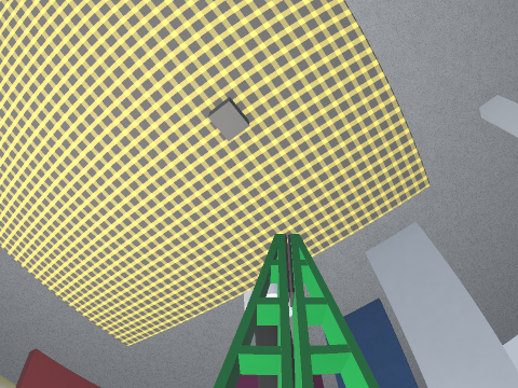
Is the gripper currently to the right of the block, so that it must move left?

Yep

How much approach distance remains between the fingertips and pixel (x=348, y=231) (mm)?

262 millimetres

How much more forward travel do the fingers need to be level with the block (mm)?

230 millimetres

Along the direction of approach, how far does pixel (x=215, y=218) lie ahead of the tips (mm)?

244 millimetres

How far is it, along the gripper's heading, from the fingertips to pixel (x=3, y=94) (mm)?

225 millimetres

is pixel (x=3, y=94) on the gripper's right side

Nope

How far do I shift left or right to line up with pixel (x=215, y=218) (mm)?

Left 81 millimetres

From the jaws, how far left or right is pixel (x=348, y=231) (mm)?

Right 118 millimetres

